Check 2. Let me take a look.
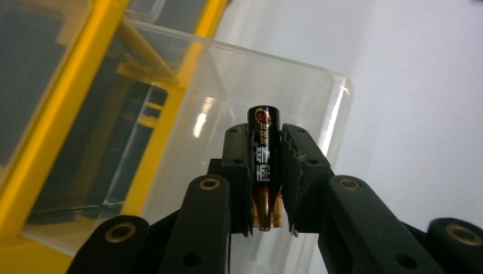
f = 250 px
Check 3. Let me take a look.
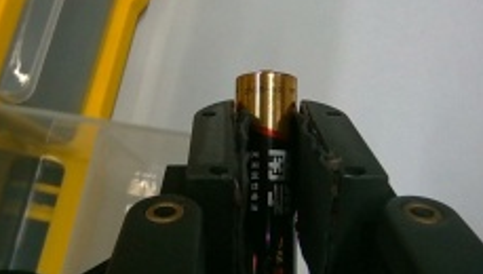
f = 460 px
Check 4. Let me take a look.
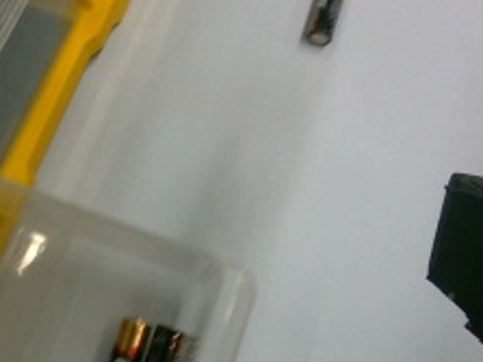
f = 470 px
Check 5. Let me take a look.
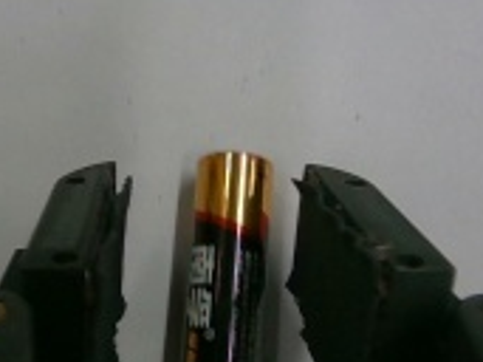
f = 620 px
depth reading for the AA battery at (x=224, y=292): 0.105 m
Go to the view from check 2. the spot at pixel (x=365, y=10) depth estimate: 0.229 m
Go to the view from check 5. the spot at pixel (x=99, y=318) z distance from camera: 0.076 m
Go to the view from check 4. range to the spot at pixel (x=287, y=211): 0.255 m
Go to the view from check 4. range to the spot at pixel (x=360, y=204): 0.260 m
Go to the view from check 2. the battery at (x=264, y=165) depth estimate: 0.095 m
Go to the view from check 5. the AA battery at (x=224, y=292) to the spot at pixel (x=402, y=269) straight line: 0.039 m
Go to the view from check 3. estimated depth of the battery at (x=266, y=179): 0.095 m
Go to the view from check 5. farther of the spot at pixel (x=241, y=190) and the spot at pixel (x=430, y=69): The spot at pixel (x=430, y=69)
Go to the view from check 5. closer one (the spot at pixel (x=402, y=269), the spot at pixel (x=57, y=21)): The spot at pixel (x=402, y=269)
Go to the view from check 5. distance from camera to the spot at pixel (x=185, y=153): 0.123 m
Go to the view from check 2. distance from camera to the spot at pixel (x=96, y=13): 0.119 m
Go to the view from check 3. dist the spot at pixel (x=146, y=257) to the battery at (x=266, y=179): 0.039 m
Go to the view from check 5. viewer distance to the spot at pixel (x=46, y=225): 0.079 m
